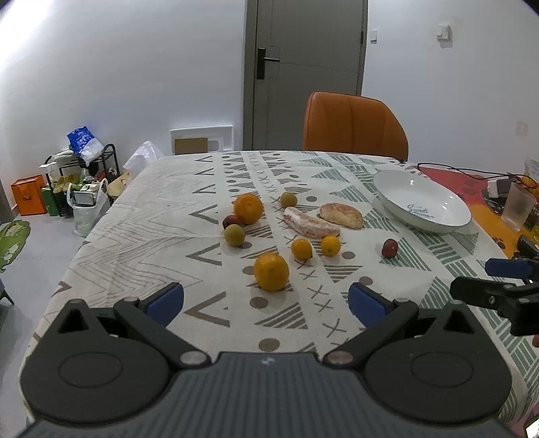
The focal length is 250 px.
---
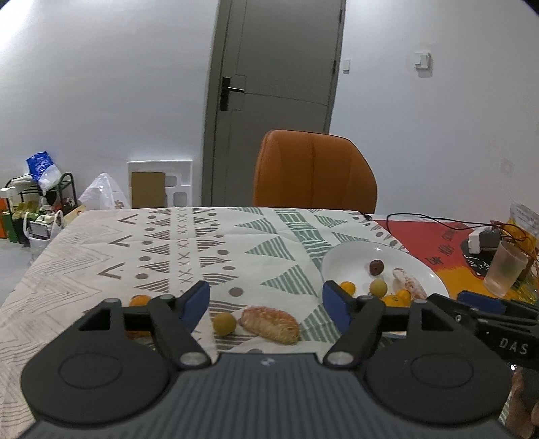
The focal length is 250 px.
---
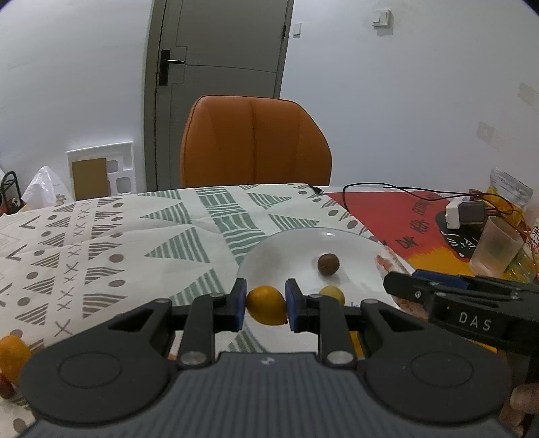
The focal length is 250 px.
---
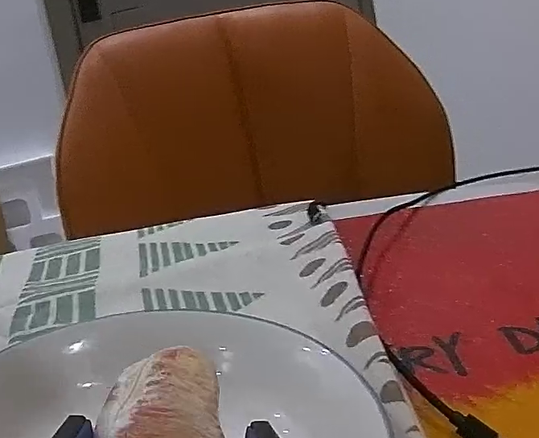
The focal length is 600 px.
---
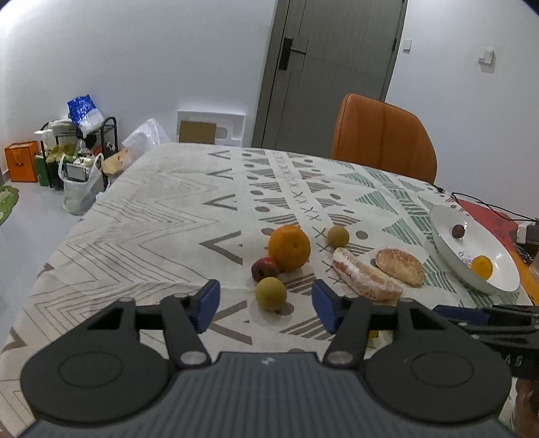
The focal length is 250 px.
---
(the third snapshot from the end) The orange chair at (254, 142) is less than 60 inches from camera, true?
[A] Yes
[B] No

[A] Yes

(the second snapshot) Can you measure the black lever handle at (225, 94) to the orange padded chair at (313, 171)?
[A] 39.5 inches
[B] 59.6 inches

[A] 39.5 inches

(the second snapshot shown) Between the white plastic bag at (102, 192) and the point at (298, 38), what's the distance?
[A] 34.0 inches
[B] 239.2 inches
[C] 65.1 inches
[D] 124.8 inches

[C] 65.1 inches

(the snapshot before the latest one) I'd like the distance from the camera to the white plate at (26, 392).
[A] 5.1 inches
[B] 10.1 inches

[B] 10.1 inches

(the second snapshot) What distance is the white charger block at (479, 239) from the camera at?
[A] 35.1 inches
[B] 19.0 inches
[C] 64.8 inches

[B] 19.0 inches

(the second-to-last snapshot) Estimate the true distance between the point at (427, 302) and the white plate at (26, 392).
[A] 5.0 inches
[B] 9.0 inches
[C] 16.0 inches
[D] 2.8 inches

[B] 9.0 inches

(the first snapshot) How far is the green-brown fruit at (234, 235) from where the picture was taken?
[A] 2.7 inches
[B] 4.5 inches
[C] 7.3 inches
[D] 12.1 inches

[D] 12.1 inches

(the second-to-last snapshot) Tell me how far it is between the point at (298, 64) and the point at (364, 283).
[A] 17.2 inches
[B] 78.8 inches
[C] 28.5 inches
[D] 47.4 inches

[A] 17.2 inches

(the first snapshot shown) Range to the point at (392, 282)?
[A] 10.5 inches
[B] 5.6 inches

[A] 10.5 inches

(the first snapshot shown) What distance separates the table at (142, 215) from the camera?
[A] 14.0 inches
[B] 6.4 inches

[A] 14.0 inches

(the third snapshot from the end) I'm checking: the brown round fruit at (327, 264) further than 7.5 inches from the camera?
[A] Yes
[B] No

[A] Yes

